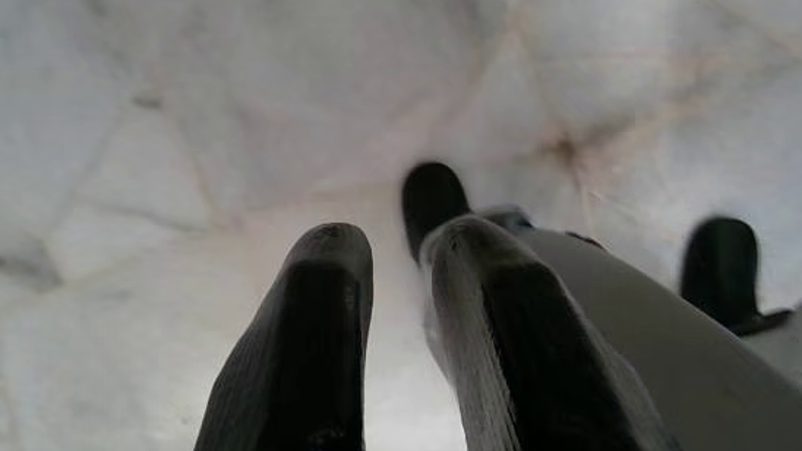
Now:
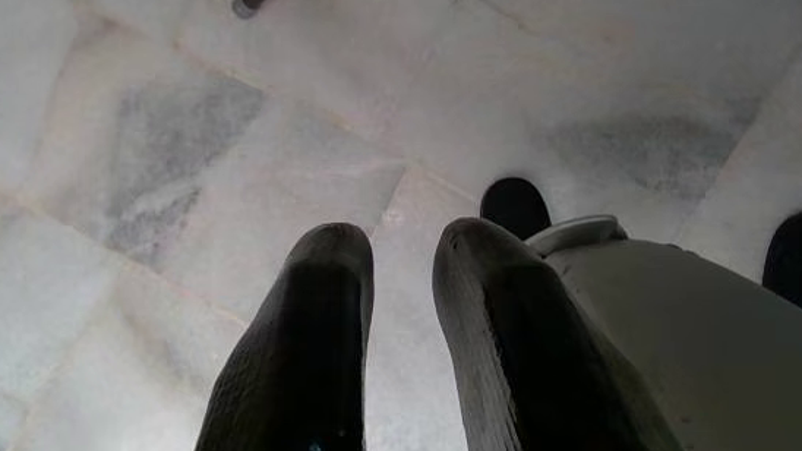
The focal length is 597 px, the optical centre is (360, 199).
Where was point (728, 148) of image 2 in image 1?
out of view
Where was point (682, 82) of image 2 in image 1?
out of view
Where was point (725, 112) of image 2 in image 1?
out of view
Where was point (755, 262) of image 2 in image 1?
out of view
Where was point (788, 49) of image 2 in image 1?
out of view
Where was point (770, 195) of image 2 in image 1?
out of view
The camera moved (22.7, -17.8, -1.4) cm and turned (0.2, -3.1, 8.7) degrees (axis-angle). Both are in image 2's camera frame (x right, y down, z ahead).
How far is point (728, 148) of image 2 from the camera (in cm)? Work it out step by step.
In image 1: out of view, so can't triangulate
Estimated depth ~ 59.1 cm
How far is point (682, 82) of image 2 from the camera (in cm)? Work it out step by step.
In image 1: out of view, so can't triangulate
Estimated depth ~ 60.2 cm
